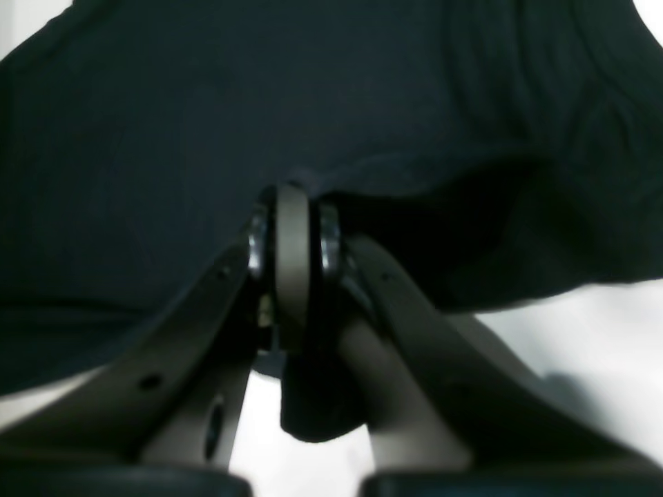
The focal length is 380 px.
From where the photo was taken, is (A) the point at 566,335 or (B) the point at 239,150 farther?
(B) the point at 239,150

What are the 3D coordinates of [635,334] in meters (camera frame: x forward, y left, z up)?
(0.179, -0.136, -0.039)

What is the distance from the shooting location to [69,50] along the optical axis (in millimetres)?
405

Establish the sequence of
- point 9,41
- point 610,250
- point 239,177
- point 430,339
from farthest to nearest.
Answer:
point 9,41 → point 239,177 → point 610,250 → point 430,339

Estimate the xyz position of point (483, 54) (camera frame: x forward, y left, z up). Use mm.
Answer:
(216, -84, 108)

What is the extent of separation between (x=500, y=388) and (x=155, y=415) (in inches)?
1.94

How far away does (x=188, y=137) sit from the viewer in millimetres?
310

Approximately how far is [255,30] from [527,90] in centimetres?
20.0

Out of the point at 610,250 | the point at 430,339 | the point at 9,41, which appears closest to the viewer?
the point at 430,339

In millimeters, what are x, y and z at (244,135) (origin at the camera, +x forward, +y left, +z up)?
(284, 67, 86)

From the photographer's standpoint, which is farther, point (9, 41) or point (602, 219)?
point (9, 41)

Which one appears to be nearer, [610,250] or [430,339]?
[430,339]

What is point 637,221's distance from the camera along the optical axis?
0.18 metres

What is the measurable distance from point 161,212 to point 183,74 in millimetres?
122

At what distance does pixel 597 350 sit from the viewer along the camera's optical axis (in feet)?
0.60

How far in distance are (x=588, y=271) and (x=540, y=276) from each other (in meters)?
0.02

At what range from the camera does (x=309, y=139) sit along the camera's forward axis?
0.26 meters

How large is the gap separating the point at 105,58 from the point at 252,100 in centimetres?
21.2

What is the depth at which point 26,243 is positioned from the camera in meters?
0.40

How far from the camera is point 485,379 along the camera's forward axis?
60 millimetres

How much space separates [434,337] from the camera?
2.65 inches

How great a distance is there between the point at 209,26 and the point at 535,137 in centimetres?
26.7

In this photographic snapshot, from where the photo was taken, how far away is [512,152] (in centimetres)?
19.6
